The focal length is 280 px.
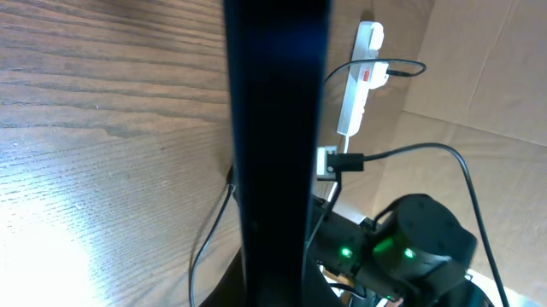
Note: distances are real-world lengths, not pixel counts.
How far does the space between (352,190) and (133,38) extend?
0.666 m

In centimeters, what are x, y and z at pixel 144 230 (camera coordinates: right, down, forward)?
(-13.3, 7.8, 27.9)

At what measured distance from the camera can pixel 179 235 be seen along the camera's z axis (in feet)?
1.050

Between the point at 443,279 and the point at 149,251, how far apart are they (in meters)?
0.279

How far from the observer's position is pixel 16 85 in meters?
0.170

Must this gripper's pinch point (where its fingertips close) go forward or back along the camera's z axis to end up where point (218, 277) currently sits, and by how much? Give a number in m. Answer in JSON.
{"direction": "back", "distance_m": 0.029}

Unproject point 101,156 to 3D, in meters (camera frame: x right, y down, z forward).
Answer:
(-0.140, 0.002, 0.222)

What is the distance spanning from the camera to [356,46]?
1.584 ft

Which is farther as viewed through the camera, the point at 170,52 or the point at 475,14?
the point at 475,14

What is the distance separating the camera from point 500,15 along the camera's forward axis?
683mm

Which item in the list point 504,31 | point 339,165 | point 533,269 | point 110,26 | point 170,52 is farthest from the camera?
point 533,269

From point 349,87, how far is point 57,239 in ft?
1.518

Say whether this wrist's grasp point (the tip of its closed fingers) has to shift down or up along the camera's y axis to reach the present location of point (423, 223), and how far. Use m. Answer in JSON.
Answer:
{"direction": "down", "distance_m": 0.025}

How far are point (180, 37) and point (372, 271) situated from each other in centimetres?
28.2

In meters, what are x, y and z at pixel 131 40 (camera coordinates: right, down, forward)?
(-0.110, -0.087, 0.211)

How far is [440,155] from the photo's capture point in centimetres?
83.2

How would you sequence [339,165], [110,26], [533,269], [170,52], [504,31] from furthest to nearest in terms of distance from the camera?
[533,269], [504,31], [339,165], [170,52], [110,26]

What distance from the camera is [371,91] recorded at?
0.623 metres

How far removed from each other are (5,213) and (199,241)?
198 mm

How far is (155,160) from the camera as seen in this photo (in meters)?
0.262

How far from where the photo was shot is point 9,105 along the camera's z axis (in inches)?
6.70

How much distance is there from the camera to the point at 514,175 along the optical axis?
0.716 meters

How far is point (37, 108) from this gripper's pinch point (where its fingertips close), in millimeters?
189

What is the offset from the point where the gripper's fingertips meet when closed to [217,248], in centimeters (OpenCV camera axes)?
(-7.9, 9.7, 28.7)

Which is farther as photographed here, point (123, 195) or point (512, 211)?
point (512, 211)

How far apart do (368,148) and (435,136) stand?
0.249 meters

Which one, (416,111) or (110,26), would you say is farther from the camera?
(416,111)
